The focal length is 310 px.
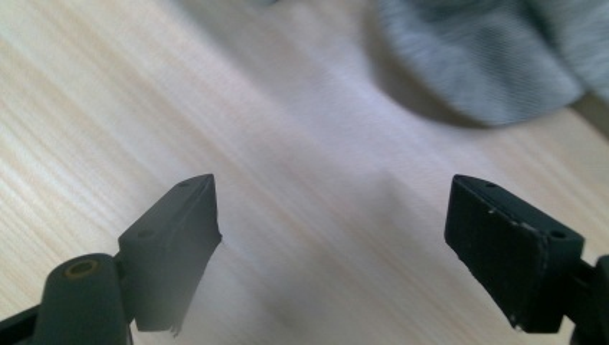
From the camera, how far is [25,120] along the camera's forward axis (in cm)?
13.4

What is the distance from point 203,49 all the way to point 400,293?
134 millimetres

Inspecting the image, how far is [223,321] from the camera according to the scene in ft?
0.450

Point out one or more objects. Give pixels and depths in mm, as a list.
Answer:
- grey fabric [489, 58]: 116 mm

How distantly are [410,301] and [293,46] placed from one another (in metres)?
0.120

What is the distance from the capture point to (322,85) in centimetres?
13.1

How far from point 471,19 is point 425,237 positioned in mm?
88

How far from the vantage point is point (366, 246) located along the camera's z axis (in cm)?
13.4

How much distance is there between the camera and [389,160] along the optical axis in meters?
0.133

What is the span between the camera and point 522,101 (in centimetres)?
12.0

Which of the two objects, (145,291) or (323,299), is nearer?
(145,291)

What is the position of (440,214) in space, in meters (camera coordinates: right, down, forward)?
(0.059, 0.018, 0.134)

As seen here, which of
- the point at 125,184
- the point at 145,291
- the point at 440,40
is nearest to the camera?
the point at 145,291

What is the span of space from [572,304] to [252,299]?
110mm

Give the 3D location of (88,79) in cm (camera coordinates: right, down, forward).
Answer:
(-9.2, -3.9, 13.2)

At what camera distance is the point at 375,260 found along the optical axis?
0.135 m

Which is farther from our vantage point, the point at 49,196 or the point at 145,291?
the point at 49,196

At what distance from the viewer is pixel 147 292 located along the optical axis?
0.065 meters
